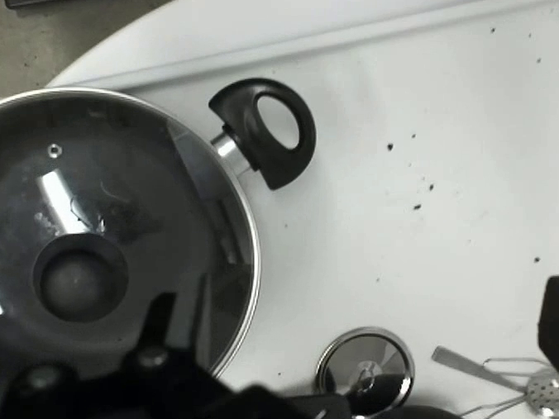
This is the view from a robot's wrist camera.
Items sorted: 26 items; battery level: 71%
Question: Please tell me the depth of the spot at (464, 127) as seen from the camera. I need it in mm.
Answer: 582 millimeters

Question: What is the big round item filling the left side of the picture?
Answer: A pan with a glass lid

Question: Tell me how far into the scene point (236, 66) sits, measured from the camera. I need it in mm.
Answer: 543 millimeters

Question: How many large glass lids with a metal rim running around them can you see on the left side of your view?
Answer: One

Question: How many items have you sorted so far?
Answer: 26 items

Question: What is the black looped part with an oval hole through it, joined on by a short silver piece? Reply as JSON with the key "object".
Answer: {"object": "handle"}

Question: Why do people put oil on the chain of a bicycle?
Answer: Oil reduces friction and helps keep the chain from wearing out and rusting.

